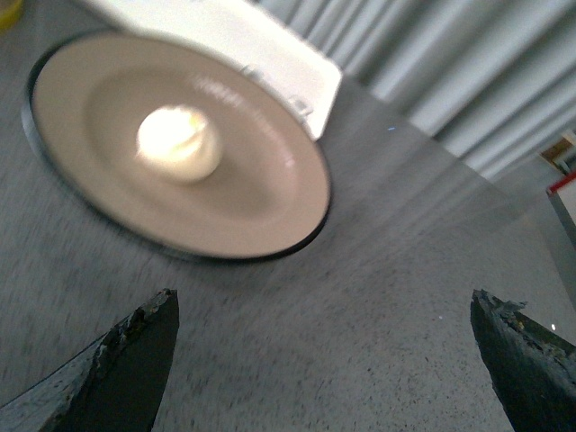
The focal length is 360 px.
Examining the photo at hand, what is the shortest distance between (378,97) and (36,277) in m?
0.630

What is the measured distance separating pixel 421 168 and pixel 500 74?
0.237 meters

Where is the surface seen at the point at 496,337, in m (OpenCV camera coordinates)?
(0.052, 0.029, 0.089)

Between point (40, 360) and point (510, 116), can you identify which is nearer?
point (40, 360)

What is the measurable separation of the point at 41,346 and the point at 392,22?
64.3cm

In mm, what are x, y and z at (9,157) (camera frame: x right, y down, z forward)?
(-180, -41, 228)

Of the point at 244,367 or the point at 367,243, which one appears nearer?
the point at 244,367

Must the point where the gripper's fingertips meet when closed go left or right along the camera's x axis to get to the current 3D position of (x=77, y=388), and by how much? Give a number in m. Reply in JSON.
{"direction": "left", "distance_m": 0.045}

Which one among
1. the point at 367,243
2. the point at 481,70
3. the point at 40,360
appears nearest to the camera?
the point at 40,360

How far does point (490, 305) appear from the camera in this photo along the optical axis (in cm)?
9.2

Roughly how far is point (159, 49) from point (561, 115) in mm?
655

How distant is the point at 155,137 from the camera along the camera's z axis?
238mm

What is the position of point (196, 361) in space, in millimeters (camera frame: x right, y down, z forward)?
(-55, 85, 214)

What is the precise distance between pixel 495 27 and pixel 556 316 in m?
0.457

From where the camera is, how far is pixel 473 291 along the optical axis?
1.423 feet

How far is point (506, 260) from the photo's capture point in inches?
21.06

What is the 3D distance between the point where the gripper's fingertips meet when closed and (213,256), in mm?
118

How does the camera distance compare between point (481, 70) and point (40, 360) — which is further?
point (481, 70)

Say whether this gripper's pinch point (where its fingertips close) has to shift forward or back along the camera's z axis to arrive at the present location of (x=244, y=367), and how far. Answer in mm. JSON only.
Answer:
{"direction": "forward", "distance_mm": 127}

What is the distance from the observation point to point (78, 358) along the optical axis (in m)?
0.070

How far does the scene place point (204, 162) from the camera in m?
0.249

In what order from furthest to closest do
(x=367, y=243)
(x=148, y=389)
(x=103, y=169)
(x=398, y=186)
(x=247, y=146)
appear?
(x=398, y=186) → (x=367, y=243) → (x=247, y=146) → (x=103, y=169) → (x=148, y=389)

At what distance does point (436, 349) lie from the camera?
0.334 meters

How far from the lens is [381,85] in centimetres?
67.2

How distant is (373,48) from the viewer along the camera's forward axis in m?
0.629

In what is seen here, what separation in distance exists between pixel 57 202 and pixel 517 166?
2.513 feet

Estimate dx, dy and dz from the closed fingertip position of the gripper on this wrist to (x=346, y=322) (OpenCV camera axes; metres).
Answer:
(0.040, 0.062, 0.195)
